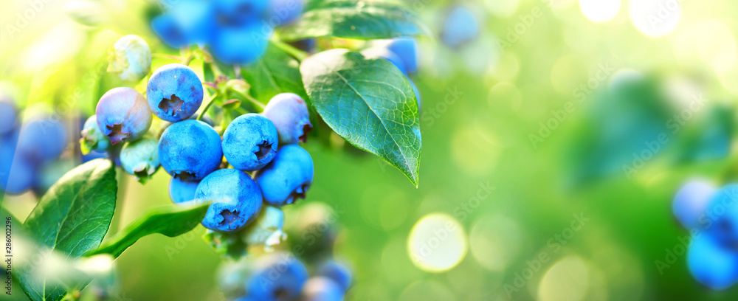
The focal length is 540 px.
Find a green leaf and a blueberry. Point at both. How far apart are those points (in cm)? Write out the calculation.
Green leaf: pixel (367, 105), depth ≈ 13.6 cm
Blueberry: pixel (229, 199), depth ≈ 12.5 cm
Difference in the image plane ≈ 3.9 cm
Depth difference = 13.6 - 12.5 = 1.1 cm
Total distance = sqrt(difference in the image plane^2 + depth difference^2) = sqrt(3.9^2 + 1.1^2) = 4.1 cm
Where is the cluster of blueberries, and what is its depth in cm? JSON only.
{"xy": [207, 147], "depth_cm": 13.0}
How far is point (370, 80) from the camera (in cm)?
13.9
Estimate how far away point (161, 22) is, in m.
0.16
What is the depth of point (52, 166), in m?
0.17
